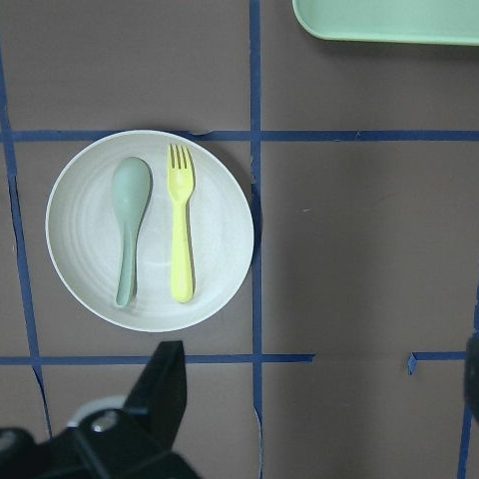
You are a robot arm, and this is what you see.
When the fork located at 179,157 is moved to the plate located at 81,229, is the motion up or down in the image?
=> down
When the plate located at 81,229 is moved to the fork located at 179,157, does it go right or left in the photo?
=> right
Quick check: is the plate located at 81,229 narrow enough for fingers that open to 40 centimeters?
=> yes
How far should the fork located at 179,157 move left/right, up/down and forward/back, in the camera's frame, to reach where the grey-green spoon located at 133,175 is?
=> left 4.5 centimeters / down 1.7 centimeters / forward 0.2 centimeters
